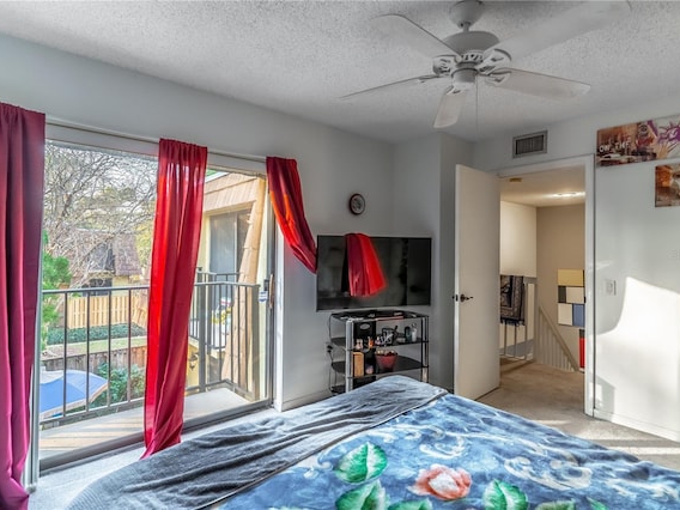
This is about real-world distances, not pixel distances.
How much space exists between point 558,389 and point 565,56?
2.96 meters

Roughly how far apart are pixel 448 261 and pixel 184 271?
2.38m

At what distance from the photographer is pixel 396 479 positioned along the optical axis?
45.5 inches

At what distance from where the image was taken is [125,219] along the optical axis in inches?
106

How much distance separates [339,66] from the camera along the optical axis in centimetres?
230

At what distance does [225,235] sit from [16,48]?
6.56 ft

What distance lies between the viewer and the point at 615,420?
2.98 metres

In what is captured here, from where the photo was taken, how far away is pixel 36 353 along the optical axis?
2.03 metres

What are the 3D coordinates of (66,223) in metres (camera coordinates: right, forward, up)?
(-1.78, 2.45, 0.21)

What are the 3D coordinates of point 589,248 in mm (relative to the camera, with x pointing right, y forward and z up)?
(1994, 3124, 52)

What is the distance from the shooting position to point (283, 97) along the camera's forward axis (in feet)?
9.06

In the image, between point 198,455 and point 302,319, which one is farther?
point 302,319

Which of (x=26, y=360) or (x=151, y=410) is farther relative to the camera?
(x=151, y=410)

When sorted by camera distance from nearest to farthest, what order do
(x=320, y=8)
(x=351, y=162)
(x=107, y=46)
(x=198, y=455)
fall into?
1. (x=198, y=455)
2. (x=320, y=8)
3. (x=107, y=46)
4. (x=351, y=162)

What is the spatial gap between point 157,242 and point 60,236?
2.23 ft

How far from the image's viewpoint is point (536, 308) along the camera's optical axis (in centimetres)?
579

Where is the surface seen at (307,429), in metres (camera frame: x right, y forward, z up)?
(-0.12, 1.44, -0.65)

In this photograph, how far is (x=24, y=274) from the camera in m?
1.93

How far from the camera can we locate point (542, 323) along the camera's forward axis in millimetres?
5701

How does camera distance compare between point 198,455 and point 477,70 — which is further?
point 477,70

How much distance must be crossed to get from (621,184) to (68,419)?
4.48 meters

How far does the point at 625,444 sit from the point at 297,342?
2.41 meters

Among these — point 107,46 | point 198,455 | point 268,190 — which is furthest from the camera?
point 268,190
